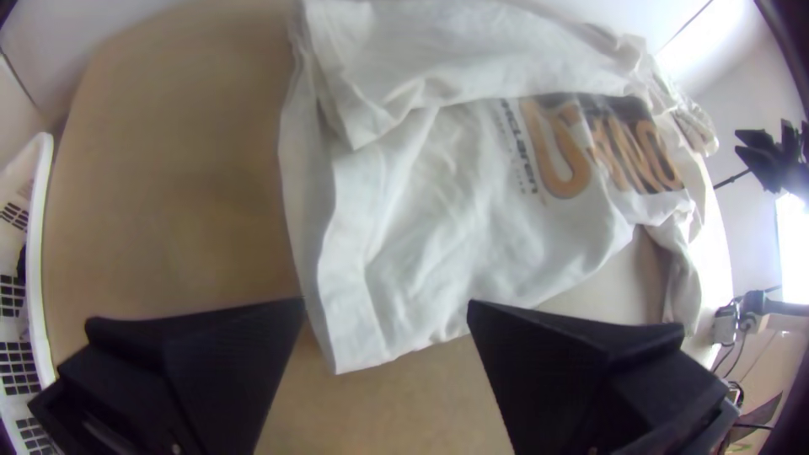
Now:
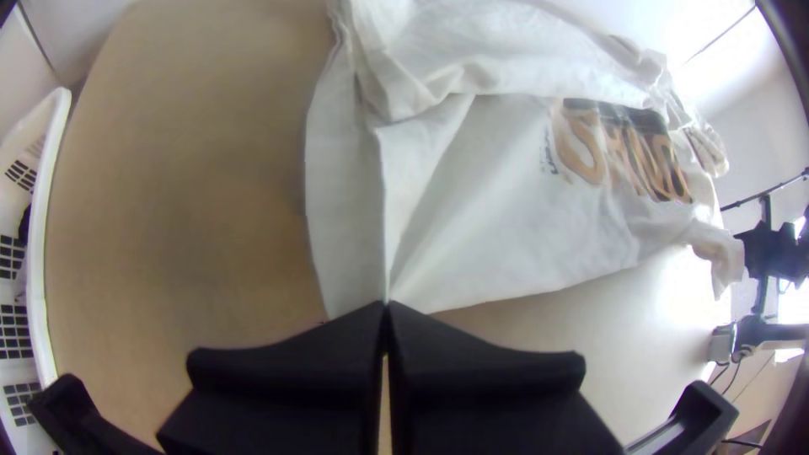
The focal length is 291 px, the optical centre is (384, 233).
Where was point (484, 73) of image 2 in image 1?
[446, 84]
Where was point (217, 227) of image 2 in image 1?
[196, 265]
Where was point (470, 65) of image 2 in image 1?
[431, 78]
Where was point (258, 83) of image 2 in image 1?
[223, 119]
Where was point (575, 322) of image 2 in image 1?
hidden
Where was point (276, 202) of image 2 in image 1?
[248, 238]
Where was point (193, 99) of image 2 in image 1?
[164, 139]
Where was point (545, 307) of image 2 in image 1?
hidden
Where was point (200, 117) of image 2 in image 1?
[171, 158]
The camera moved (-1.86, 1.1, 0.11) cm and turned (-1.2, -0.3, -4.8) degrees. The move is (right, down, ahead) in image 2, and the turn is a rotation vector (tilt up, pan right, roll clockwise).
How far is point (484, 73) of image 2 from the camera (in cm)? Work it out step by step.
Same point in image 1: (446, 84)
Lens distortion: too large to triangulate
Depth ≈ 16.8 cm
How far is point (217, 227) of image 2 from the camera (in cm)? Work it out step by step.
Same point in image 1: (196, 265)
Lens distortion: too large to triangulate
Depth ≈ 15.4 cm
